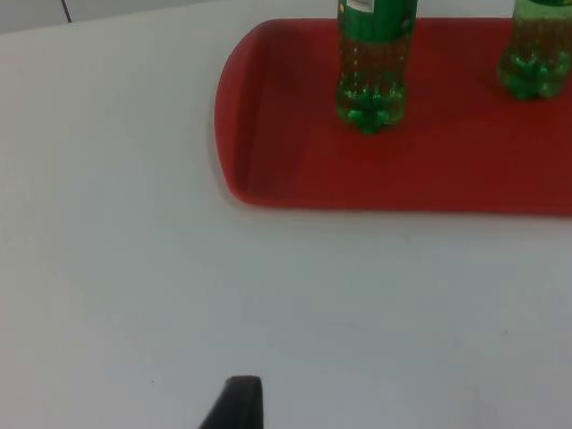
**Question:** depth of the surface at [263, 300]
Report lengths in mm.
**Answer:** 472 mm

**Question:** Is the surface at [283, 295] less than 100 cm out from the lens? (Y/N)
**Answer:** Y

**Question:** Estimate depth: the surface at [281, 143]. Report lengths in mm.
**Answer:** 575 mm

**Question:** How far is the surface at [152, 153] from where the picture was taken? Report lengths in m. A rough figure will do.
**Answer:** 0.58 m

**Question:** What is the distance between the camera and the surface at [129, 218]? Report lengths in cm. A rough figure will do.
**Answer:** 53 cm

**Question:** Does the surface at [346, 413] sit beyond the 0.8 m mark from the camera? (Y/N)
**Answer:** N

